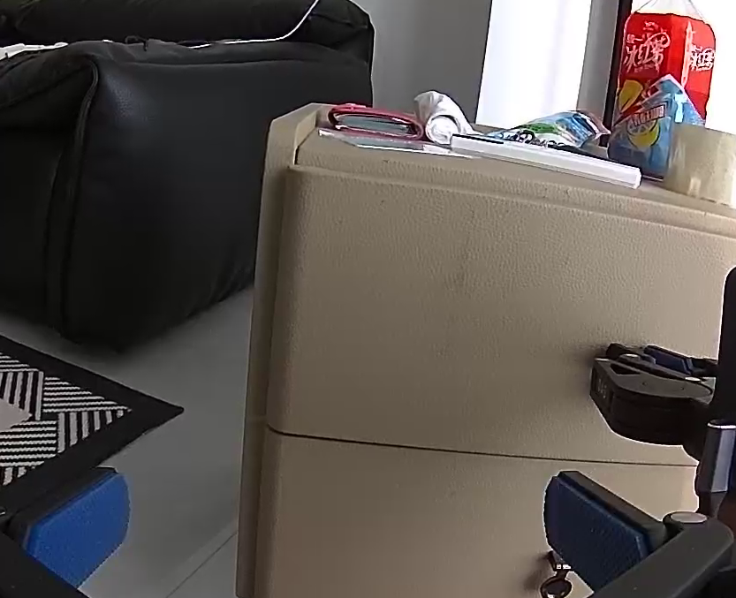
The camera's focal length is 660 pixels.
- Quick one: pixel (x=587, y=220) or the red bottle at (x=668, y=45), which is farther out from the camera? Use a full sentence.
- Checking the red bottle at (x=668, y=45) against pixel (x=587, y=220), the farther from the camera turns out to be the red bottle at (x=668, y=45).
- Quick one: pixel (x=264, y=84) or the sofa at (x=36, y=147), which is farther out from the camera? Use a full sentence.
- Checking the sofa at (x=36, y=147) against pixel (x=264, y=84), the farther from the camera turns out to be pixel (x=264, y=84).
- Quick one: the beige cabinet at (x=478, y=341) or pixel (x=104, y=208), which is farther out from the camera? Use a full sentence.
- Checking pixel (x=104, y=208) against the beige cabinet at (x=478, y=341), the farther from the camera turns out to be pixel (x=104, y=208).
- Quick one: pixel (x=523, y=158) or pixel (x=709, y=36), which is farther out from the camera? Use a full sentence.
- Checking pixel (x=709, y=36) against pixel (x=523, y=158), the farther from the camera turns out to be pixel (x=709, y=36).
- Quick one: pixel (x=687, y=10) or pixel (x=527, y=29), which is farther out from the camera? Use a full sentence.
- Checking pixel (x=527, y=29) against pixel (x=687, y=10), the farther from the camera turns out to be pixel (x=527, y=29).
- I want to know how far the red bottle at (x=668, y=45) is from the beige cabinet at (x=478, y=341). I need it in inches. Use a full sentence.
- Measured in 3D, the distance from the red bottle at (x=668, y=45) to the beige cabinet at (x=478, y=341) is 15.1 in.
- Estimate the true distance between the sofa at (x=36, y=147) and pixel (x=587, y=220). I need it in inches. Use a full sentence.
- The vector from the sofa at (x=36, y=147) to pixel (x=587, y=220) has a length of 34.1 in.
